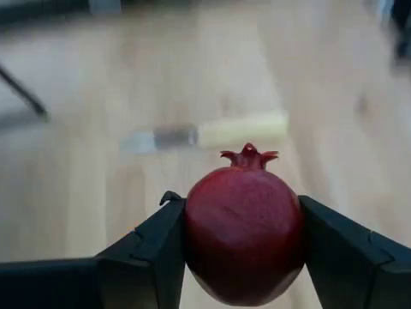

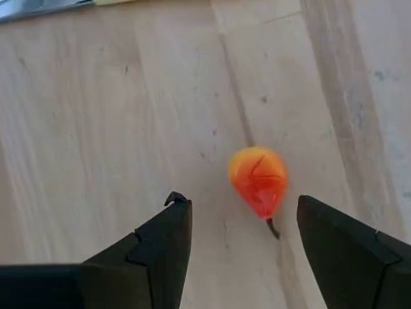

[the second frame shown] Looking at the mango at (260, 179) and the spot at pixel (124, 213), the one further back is the spot at pixel (124, 213).
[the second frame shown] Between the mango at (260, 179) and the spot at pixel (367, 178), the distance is 2.4 inches.
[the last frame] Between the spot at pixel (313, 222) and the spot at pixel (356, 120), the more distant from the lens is the spot at pixel (356, 120).
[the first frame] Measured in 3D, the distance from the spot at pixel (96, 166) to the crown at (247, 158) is 11.5 inches.
